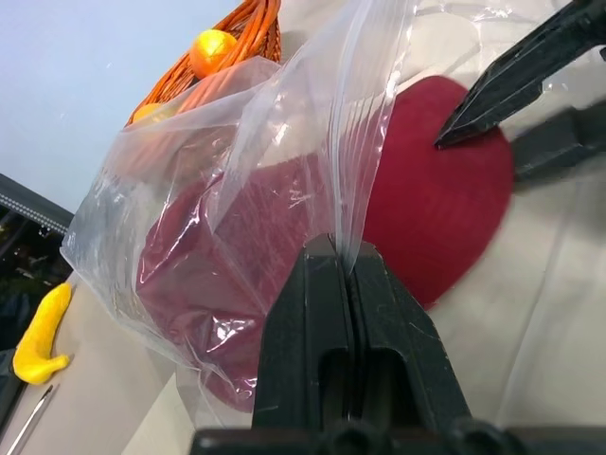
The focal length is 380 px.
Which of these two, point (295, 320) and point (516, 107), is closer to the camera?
point (295, 320)

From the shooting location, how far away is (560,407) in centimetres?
12.1

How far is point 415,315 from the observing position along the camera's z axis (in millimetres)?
68

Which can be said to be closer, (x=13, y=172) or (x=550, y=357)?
(x=550, y=357)

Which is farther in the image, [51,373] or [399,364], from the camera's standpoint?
[51,373]

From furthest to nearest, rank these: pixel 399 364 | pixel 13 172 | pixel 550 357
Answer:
pixel 13 172 → pixel 550 357 → pixel 399 364

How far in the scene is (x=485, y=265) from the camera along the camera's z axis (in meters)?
0.159

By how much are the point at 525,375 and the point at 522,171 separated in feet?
0.280

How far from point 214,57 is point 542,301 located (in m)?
0.427

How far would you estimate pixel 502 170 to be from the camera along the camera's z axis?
16.0 centimetres

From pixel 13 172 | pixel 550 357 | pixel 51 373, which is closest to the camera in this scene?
pixel 550 357

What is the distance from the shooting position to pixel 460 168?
0.163 meters

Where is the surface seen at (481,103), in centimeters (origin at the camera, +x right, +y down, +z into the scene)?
(7.3, -5.1, 15.2)

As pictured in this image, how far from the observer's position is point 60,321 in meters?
0.484

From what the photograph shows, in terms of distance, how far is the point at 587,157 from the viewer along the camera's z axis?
153 millimetres

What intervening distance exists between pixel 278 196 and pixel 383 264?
0.062m

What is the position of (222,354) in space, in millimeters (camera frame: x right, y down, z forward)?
(-27, 43, 128)

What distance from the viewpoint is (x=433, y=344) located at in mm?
63

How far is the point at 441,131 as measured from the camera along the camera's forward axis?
164 millimetres

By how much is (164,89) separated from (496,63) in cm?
47.2

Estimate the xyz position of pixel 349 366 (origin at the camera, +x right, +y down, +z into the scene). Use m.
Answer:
(0.008, 0.023, 0.062)

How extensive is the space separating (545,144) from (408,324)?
0.445 ft

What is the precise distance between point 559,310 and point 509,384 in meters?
0.032
